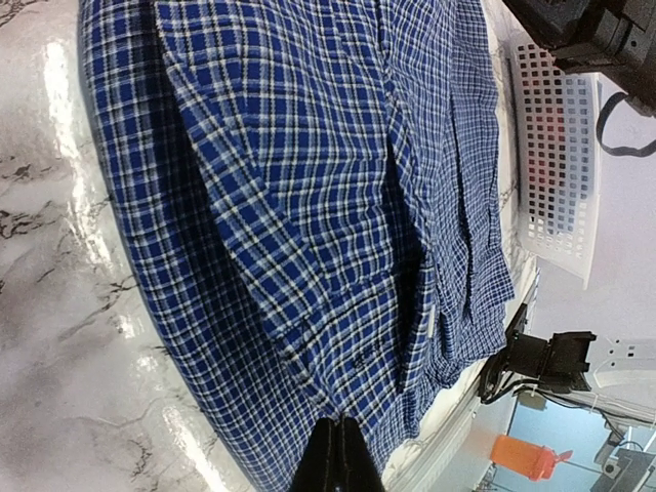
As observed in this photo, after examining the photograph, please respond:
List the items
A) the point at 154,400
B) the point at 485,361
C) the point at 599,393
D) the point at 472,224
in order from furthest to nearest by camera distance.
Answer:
the point at 599,393 → the point at 485,361 → the point at 472,224 → the point at 154,400

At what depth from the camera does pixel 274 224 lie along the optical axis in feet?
0.33

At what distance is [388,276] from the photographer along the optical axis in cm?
16.6

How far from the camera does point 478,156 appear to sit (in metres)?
0.26

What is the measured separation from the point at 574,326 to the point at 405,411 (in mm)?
576

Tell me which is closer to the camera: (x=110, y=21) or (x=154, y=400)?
(x=110, y=21)

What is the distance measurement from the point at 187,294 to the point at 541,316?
0.73 meters

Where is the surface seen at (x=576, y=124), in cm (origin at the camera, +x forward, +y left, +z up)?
(28.7, -25.7, 13.6)

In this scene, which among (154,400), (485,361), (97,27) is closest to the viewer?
(97,27)

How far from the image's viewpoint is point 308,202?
125mm

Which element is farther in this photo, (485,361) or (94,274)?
(485,361)

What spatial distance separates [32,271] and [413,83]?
0.19m

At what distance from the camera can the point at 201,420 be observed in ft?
0.41

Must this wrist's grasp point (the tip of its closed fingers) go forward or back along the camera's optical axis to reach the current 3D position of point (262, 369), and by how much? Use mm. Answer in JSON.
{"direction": "forward", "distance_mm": 41}

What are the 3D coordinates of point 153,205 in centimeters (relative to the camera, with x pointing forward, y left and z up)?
(9.1, 5.3, 1.4)

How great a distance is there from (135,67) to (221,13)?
0.098 feet

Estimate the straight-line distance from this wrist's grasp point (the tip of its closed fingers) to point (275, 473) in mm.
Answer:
79

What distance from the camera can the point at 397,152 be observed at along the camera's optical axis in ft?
0.51

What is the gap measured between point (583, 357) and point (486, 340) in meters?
0.20

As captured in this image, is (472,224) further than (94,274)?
Yes

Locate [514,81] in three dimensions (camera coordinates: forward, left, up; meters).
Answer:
(0.333, -0.210, 0.200)

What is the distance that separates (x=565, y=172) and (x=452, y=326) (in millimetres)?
237

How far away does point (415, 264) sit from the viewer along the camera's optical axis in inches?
7.08

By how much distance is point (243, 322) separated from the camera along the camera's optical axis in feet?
0.41

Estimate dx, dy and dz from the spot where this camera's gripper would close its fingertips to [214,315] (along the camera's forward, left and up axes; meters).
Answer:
(0.023, 0.043, 0.031)

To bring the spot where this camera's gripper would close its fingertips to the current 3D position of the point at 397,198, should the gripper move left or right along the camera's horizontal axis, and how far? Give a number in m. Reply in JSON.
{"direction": "right", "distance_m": 0.029}

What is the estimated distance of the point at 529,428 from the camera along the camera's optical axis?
238.0cm
